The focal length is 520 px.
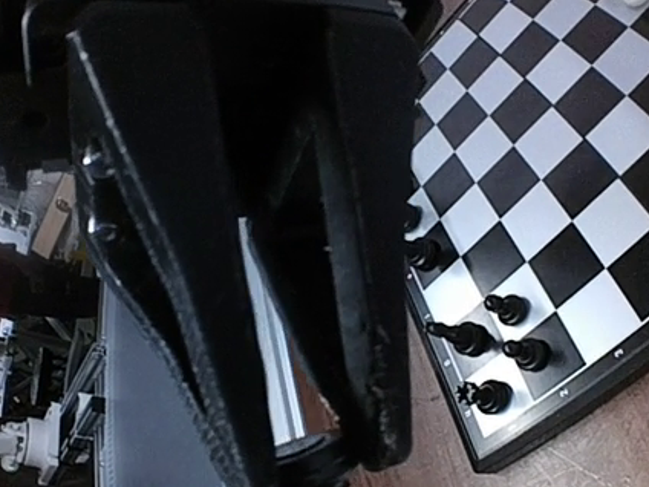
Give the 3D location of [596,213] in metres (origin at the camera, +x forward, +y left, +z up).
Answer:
(0.225, -0.129, 0.016)

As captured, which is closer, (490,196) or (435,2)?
(435,2)

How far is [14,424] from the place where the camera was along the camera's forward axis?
3.120ft

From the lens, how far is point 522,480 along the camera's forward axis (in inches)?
8.93

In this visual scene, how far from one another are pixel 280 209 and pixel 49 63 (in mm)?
59

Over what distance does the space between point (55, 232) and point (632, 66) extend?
1.055 meters

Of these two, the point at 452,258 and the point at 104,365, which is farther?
the point at 104,365

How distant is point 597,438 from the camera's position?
205mm

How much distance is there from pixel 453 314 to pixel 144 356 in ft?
1.781

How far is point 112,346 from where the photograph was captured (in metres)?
0.840

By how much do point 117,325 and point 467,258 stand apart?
74.1 cm

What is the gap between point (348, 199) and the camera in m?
0.083

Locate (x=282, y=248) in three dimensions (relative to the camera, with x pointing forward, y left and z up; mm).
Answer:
(119, 10, -1)

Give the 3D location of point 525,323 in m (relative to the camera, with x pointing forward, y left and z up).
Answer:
(0.239, -0.099, -0.038)

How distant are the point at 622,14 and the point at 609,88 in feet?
0.159

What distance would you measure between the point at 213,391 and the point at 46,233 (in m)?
1.089

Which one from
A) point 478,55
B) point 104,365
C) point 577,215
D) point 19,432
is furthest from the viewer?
point 19,432

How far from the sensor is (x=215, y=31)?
8.6 centimetres

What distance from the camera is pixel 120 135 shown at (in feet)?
0.224

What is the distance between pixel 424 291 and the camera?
301 millimetres

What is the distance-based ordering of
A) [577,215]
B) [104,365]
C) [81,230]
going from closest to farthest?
[81,230], [577,215], [104,365]

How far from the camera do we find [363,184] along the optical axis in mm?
83

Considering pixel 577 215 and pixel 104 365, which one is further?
pixel 104 365
